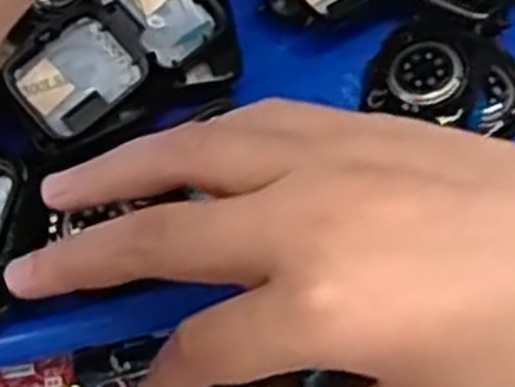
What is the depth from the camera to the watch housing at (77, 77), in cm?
31.1
